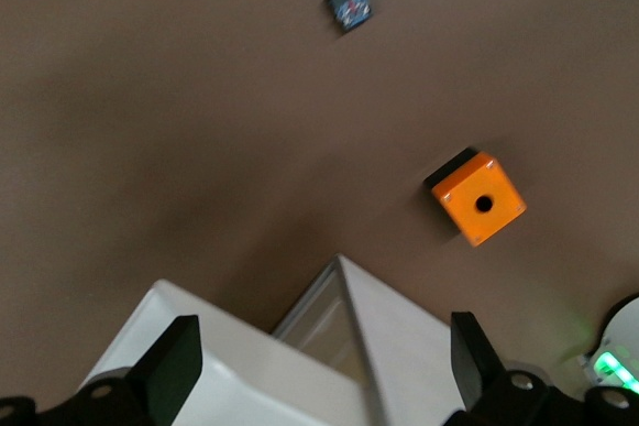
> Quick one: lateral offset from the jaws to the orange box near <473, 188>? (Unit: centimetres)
14.4 cm right
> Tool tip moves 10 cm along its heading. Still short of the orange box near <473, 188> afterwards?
yes
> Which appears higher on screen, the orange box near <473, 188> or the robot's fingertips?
the orange box near <473, 188>
